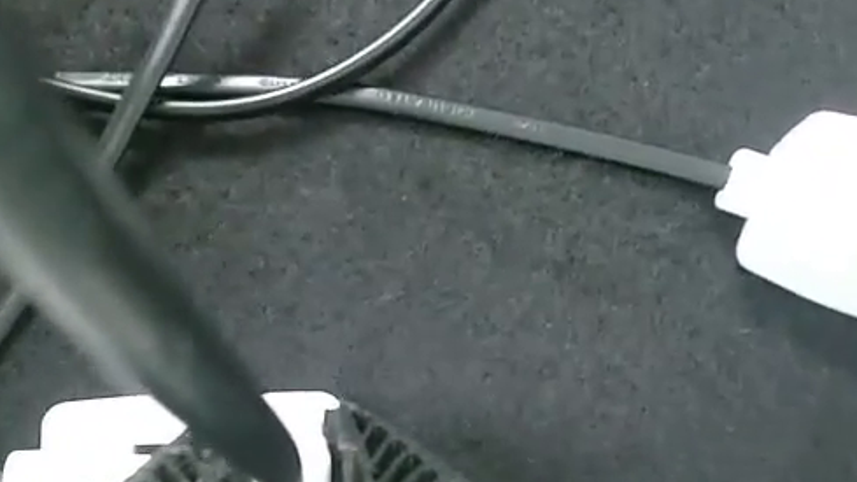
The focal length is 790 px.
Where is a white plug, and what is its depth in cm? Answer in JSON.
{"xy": [829, 205], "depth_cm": 13.6}
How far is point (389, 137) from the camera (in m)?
0.155
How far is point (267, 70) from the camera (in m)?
0.156
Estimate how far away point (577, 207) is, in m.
0.154
